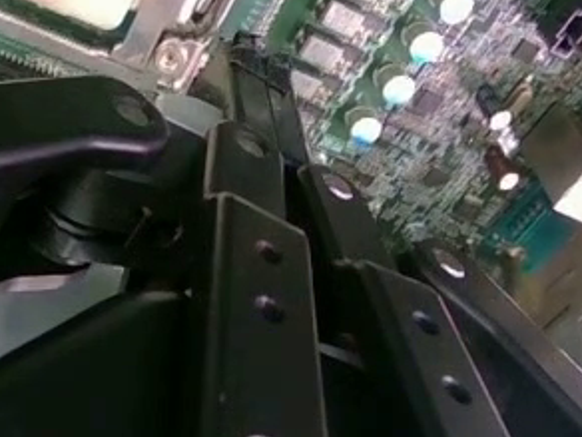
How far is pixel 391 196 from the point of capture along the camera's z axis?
244mm

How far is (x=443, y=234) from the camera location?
0.839 ft

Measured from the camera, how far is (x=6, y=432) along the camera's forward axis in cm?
6.4

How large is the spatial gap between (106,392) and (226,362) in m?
0.011

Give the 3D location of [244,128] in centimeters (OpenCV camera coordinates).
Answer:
(-0.8, -1.5, 12.8)

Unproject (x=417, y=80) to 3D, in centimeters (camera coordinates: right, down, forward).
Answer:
(3.4, -3.8, 21.8)

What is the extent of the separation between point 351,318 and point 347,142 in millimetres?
134

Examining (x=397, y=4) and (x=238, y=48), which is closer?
(x=238, y=48)

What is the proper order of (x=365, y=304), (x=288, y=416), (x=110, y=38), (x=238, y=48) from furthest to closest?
(x=110, y=38), (x=238, y=48), (x=365, y=304), (x=288, y=416)

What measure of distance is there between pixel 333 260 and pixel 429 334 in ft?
0.058

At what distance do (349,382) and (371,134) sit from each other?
0.437ft

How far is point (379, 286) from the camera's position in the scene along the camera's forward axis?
10.0cm

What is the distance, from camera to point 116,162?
105mm

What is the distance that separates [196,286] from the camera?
88mm

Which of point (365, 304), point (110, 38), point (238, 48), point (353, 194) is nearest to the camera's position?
point (365, 304)

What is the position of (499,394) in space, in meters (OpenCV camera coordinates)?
(0.027, 0.023, 0.110)

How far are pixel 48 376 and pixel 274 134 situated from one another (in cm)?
7.5

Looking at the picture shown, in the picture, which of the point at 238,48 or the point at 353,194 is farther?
the point at 238,48

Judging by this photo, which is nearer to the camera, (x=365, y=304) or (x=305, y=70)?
(x=365, y=304)

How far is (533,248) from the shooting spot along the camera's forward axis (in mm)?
250

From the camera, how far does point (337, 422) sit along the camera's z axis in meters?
0.086

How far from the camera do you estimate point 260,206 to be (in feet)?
0.357
